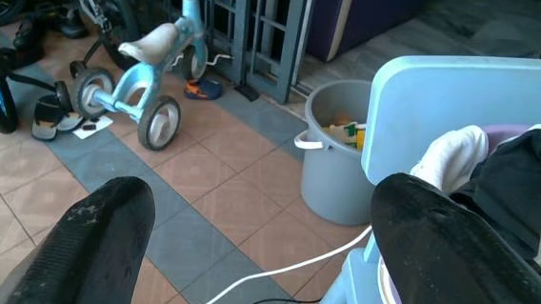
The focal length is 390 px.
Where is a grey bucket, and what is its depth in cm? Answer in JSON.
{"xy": [336, 152], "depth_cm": 91.4}
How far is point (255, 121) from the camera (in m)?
1.38
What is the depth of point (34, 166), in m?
1.17
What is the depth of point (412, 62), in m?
0.46
